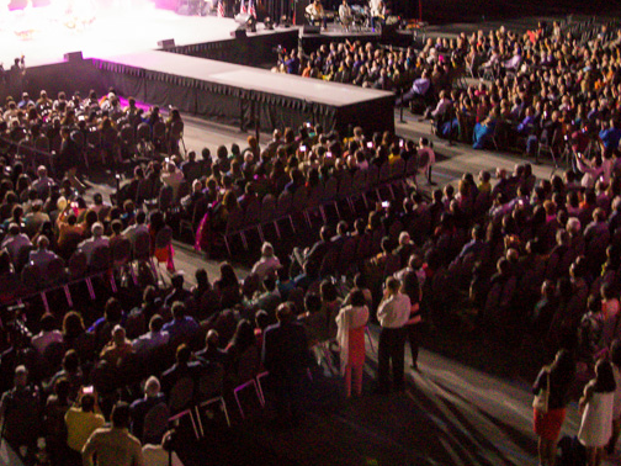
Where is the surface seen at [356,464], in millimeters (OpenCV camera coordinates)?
(364, 1869, 7909)

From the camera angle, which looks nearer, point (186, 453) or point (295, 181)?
point (186, 453)

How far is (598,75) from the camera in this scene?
19.6 m

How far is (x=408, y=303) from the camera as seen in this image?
8837mm

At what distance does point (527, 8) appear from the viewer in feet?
112

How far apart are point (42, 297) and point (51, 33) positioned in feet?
53.2

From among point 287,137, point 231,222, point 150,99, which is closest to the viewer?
point 231,222

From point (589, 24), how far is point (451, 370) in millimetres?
20973

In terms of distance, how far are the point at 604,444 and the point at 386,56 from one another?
16174 millimetres

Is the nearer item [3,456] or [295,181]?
[3,456]

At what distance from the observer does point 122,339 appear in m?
7.77

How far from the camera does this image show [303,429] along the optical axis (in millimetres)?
8376

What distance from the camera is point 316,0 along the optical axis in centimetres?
2939

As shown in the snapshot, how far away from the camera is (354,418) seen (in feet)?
28.3

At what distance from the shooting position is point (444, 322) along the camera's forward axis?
10.7 meters

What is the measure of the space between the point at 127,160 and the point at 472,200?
670 centimetres

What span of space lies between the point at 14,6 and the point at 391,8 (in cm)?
1282

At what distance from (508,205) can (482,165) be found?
542 centimetres

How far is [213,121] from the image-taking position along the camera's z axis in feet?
63.3

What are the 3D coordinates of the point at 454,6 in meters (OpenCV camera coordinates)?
(5.45, -8.61, 35.27)

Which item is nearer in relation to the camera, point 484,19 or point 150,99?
point 150,99

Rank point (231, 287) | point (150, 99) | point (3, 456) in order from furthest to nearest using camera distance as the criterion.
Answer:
point (150, 99)
point (231, 287)
point (3, 456)

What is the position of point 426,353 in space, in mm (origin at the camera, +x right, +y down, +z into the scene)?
(1199, 1232, 10024)
